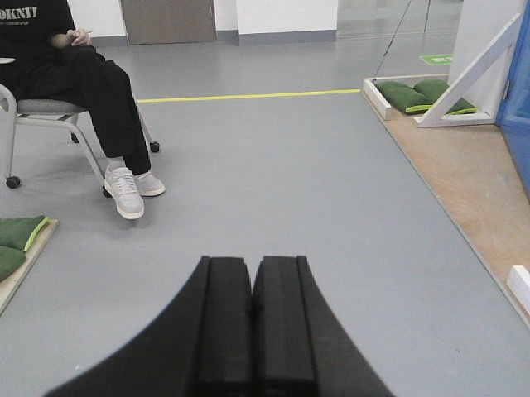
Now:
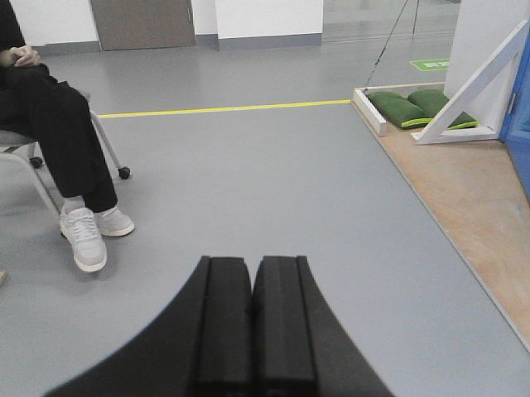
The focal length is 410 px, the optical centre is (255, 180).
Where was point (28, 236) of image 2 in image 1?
[74, 195]
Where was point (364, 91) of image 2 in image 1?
[373, 81]
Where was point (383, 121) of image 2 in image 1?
[389, 107]
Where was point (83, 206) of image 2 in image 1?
[124, 166]
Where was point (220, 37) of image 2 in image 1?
[240, 33]
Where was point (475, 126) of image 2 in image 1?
[474, 112]
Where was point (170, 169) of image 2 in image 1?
[194, 145]
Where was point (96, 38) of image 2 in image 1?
[124, 33]
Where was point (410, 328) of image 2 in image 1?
[399, 268]
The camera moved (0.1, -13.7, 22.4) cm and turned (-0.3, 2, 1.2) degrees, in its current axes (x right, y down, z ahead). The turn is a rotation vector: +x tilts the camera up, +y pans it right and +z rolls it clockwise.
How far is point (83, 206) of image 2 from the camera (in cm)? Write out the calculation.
Same point in image 1: (124, 166)
Lens distortion: small
With the camera's turn undone = (124, 166) rotated by (0.3, -2, -1.2) degrees = (108, 167)
Parallax in y = 167 - 206 = -39 px
Pixels from centre = 167 - 180 = -13 px
Depth = (focal length * move down - pixels from centre * move ahead) / parallax = (410 * (-13.7) - (-13) * 22.4) / (-39) = (-5617 - (-291.2)) / (-39) = -5325.8 / (-39) = 136.6 cm
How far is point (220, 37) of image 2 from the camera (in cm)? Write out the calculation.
Same point in image 1: (240, 33)
Lens distortion: small
With the camera's turn undone = (240, 33) rotated by (0.3, -2, -1.2) degrees = (222, 31)
Parallax in y = 31 - 37 = -6 px, too small to triangulate
Depth by eye: about 371.4 cm
